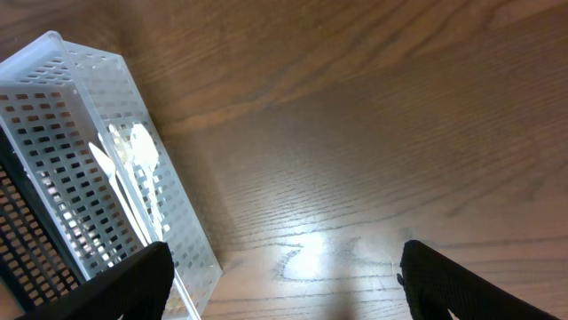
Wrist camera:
Q: If you want to line up with the white basket near x=72, y=103, is it a left or a right move?
A: left
Q: Forward distance along the gripper's axis, fingertips to the white basket near x=72, y=103, in millimetres?
A: 302 millimetres
